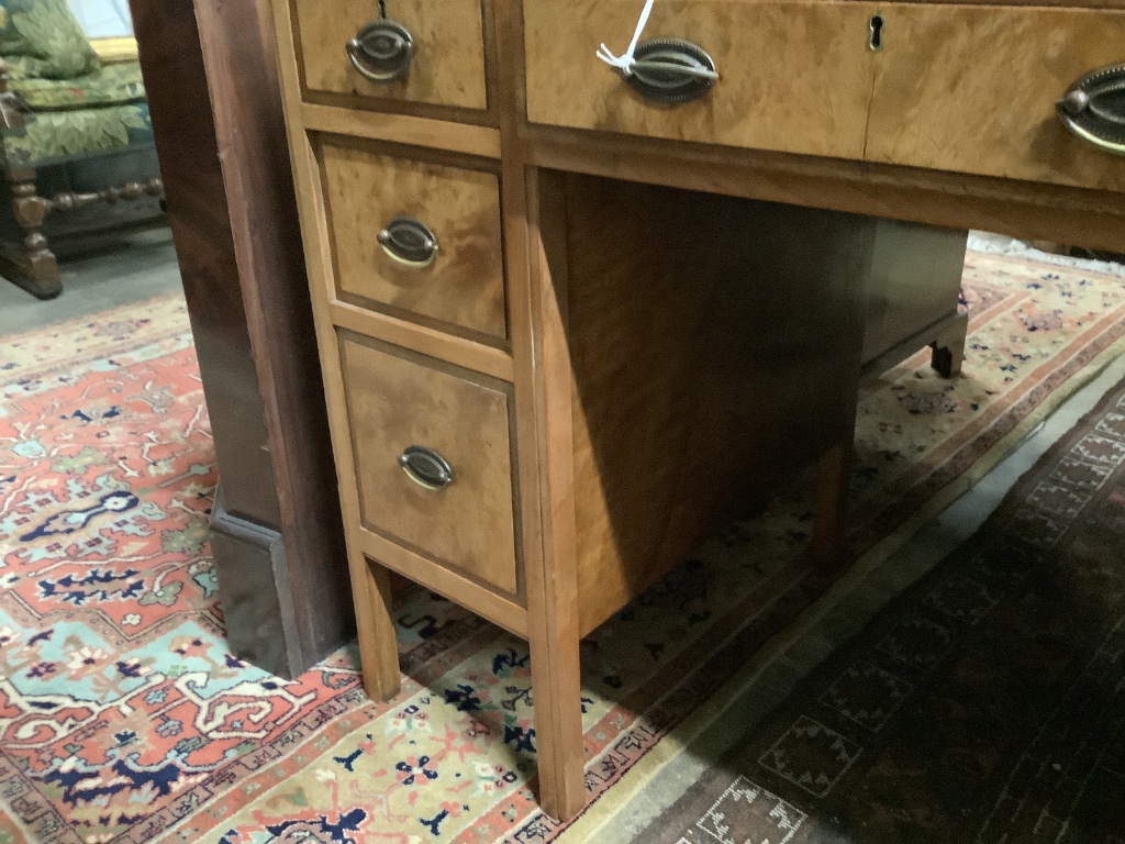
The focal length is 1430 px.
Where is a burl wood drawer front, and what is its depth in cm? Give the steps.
Position in the image: (443, 434)
Opposite edges: (358, 335), (507, 592)
Size in the image = √((507 - 358)² + (592 - 335)²) = 297 px
True size ≈ 28.8 cm
Distance from the camera = focal length · true size / size in the image = 1430 · 28.8 / 297 = 138.7 cm
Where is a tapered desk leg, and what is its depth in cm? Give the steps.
Position in the image: (557, 719)
Opposite edges: (546, 618), (564, 818)
Size in the image = √((564 - 546)² + (818 - 618)²) = 201 px
True size ≈ 19.6 cm
Distance from the camera = focal length · true size / size in the image = 1430 · 19.6 / 201 = 139.4 cm
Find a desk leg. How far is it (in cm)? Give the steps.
Position in the image: (555, 523)
Opposite edges: (546, 177), (559, 815)
Size in the image = √((559 - 546)² + (815 - 177)²) = 638 px
True size ≈ 59.9 cm
Distance from the camera = focal length · true size / size in the image = 1430 · 59.9 / 638 = 134.3 cm
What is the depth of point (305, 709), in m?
1.586
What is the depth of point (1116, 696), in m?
1.576
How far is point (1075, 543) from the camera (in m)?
1.867
